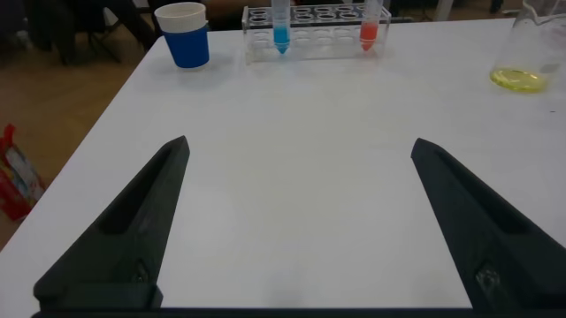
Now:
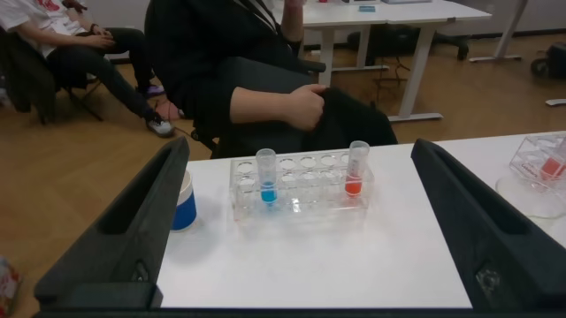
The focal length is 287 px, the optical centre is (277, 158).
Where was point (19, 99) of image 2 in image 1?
[41, 38]
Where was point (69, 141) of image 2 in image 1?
[89, 79]
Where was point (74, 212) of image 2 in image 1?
hidden
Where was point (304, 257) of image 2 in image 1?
[315, 87]
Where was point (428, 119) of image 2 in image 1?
hidden
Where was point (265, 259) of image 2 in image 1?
[276, 87]
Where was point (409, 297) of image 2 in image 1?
[420, 111]
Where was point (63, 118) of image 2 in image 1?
[82, 60]
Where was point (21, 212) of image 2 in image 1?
[46, 137]
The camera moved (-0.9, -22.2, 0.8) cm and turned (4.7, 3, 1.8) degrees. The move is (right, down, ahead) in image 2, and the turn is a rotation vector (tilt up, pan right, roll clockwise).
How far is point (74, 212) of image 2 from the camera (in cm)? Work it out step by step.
In image 1: hidden, so can't triangulate
Depth by eye ~ 141.0 cm
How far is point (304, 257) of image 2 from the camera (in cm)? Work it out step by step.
In image 1: (315, 87)
Lens distortion: small
With the camera's turn undone = (315, 87) rotated by (-4.7, -3, -1.8) degrees = (297, 111)
Parallax in y = 111 - 257 = -146 px
Pixels from centre = 111 - 158 = -47 px
Depth = (focal length * move down - pixels from centre * move ahead) / parallax = (287 * (-22.2) - (-47) * 0.8) / (-146) = (-6371.4 - (-37.6)) / (-146) = -6333.8 / (-146) = 43.4 cm
